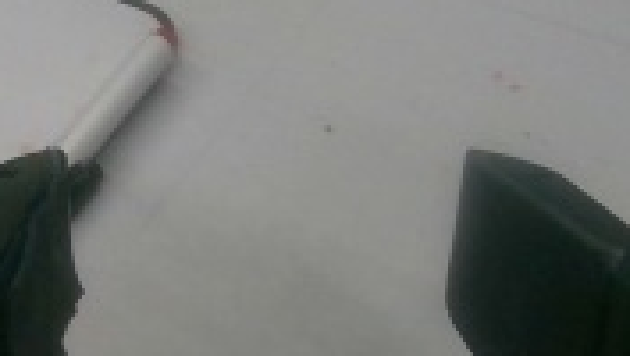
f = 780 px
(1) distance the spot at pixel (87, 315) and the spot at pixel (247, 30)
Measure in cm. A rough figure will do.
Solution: 11cm
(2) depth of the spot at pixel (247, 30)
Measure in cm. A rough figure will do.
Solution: 25cm
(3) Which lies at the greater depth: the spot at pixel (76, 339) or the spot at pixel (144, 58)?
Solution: the spot at pixel (144, 58)
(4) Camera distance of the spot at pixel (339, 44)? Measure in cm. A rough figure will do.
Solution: 25cm
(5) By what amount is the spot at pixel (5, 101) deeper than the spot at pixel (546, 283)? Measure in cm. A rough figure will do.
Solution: 13cm
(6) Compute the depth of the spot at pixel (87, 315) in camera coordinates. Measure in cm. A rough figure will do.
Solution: 18cm
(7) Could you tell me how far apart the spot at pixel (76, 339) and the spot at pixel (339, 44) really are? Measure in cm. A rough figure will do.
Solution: 12cm
